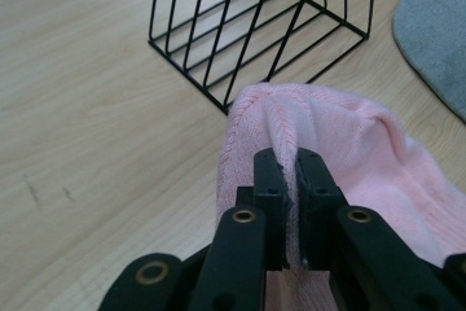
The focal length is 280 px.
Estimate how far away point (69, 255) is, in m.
0.202
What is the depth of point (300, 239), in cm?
8.8
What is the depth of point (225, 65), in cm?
29.4
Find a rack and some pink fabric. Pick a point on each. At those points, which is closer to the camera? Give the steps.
Rack: pixel (227, 34), depth ≈ 31.5 cm
Pink fabric: pixel (288, 117), depth ≈ 12.8 cm
Compare the depths: 12.8 < 31.5
Answer: pink fabric
